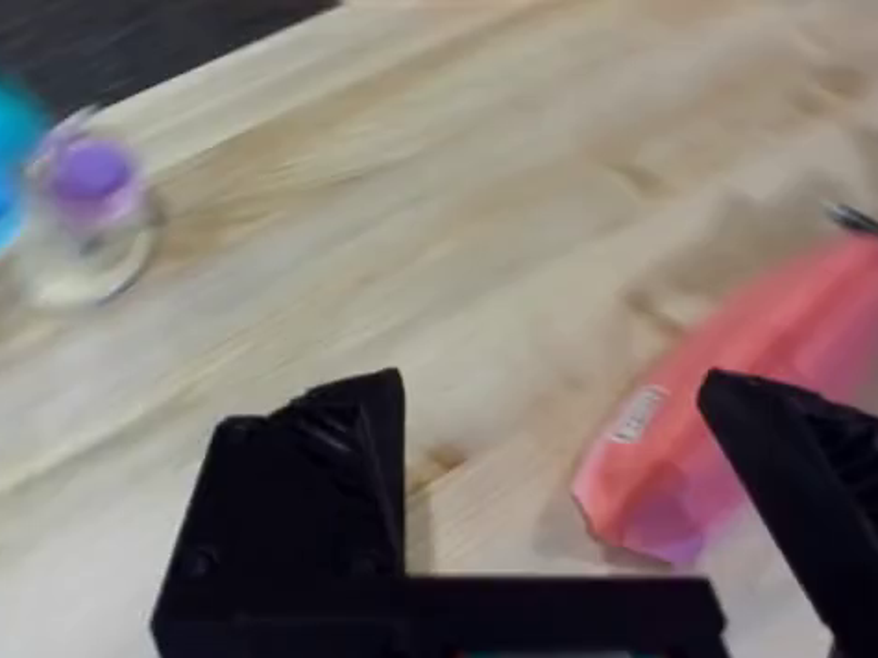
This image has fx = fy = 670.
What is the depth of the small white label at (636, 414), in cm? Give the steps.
Actual size: about 3.7 cm
Opposite edges: (619, 442), (654, 387)
Size in the image = sqrt((654 - 619)^2 + (442 - 387)^2) = 65 px
Distance from the camera = focal length * actual size / size in the image = 670 * 3.7 / 65 = 38.1 cm
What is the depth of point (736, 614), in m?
0.367
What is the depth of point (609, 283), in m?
0.459
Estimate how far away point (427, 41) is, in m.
0.568
